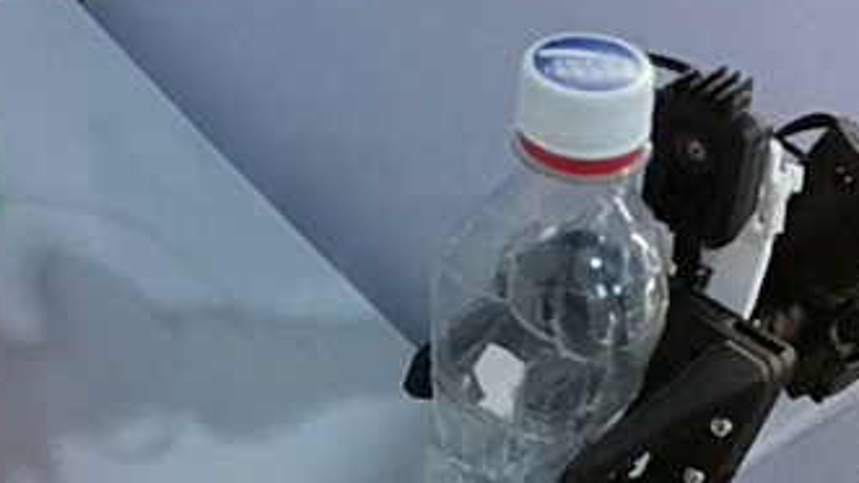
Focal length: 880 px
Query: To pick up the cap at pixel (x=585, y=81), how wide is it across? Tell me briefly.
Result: 2.9 centimetres
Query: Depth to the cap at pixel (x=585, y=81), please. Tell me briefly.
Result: About 18.1 centimetres from the camera.
